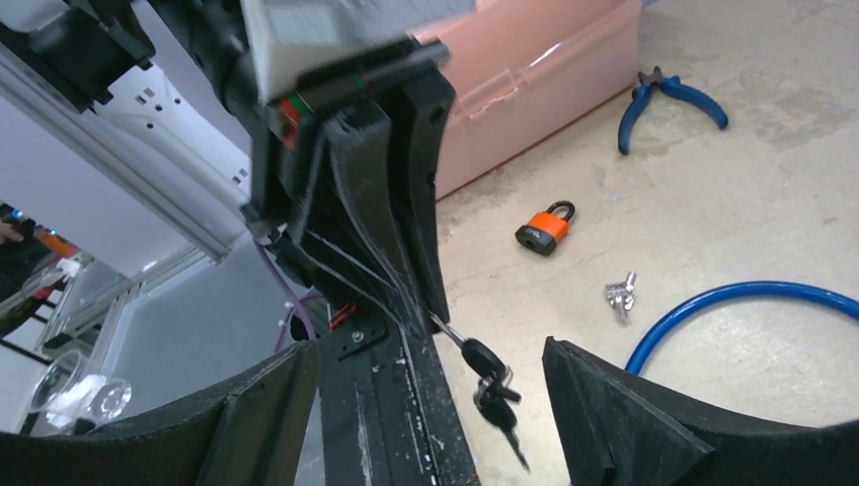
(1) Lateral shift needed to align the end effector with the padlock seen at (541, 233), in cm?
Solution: The lateral move that lines the hand up with the padlock seen at (541, 233) is 12.0 cm right.
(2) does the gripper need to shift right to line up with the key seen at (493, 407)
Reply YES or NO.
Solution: YES.
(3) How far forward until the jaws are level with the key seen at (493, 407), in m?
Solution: Ignoring sideways offset, the key seen at (493, 407) is ahead of the fingertips along the gripper's axis by 0.019 m.
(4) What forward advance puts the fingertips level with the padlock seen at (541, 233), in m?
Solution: The approach-axis offset between the TCP and the padlock seen at (541, 233) is 0.281 m.
